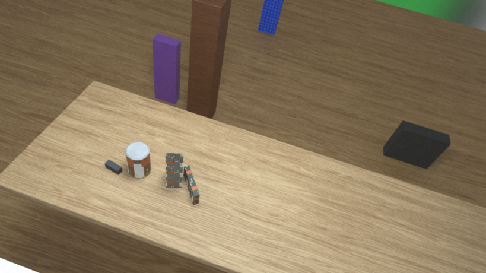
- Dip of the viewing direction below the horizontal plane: 47 deg
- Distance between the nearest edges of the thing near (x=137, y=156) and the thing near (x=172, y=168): 53 mm
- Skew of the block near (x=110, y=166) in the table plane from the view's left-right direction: 28 deg
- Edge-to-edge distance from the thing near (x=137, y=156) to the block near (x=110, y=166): 18 mm
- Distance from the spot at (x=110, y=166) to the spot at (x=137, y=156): 131 mm
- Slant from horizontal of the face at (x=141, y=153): 1 deg
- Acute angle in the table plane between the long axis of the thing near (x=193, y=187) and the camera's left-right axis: 68 deg
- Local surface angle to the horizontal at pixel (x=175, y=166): 90 deg
